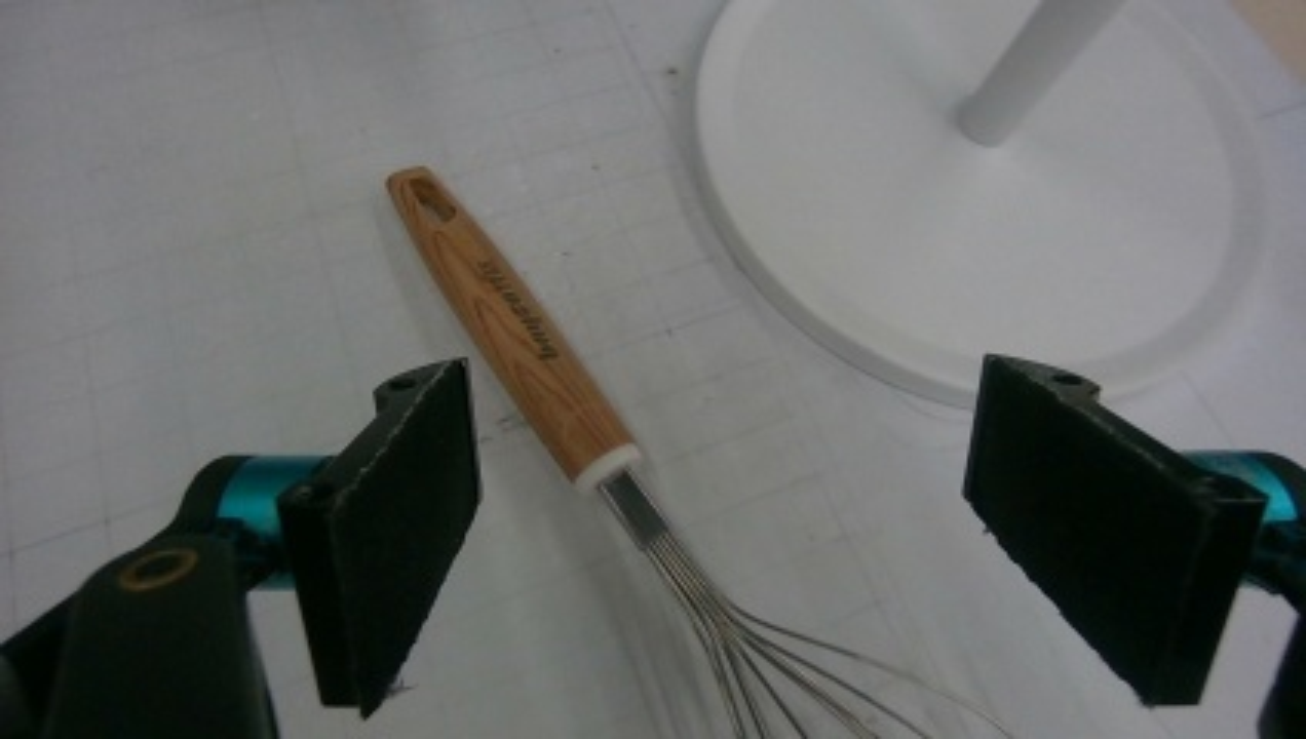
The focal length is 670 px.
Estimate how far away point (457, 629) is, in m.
0.18
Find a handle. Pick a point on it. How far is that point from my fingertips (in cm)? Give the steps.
Where the fingertips would meet: at (705, 407), depth ≈ 11.2 cm
Handle: at (519, 340), depth ≈ 18.4 cm
Ahead = object depth − fingertip depth = 18.4 − 11.2 = 7.2 cm
Right of the fingertips ≈ -4.5 cm
Down from the fingertips ≈ -1.4 cm
Straight-line distance = √(ahead² + right² + down²) = √(7.2² + (-4.5)² + (-1.4)²) = 8.6 cm
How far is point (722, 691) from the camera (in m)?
0.18
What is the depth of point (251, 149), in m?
0.23
